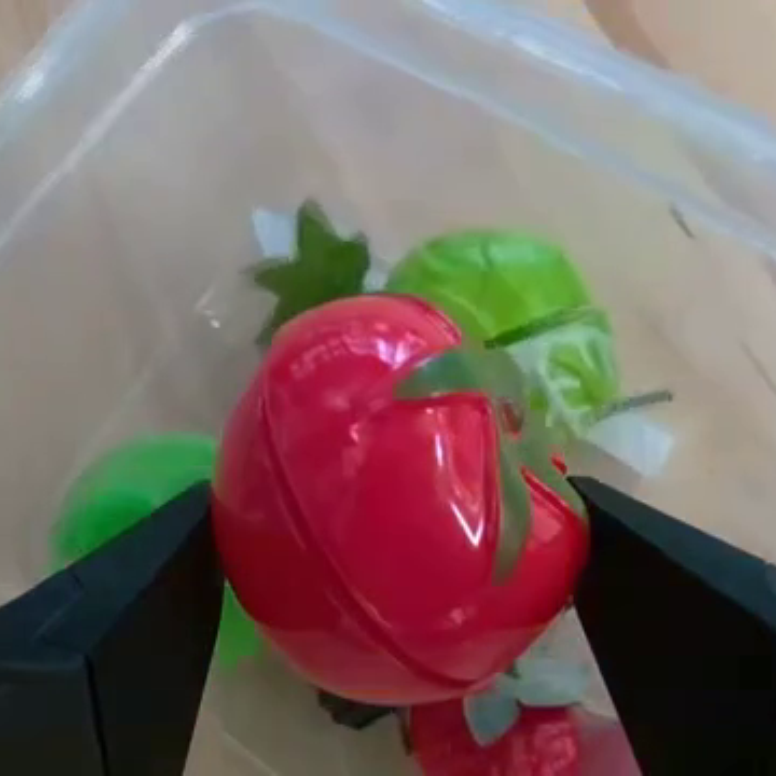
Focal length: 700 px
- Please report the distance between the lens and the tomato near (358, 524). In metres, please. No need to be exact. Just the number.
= 0.08
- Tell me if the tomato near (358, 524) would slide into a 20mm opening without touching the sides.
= nope
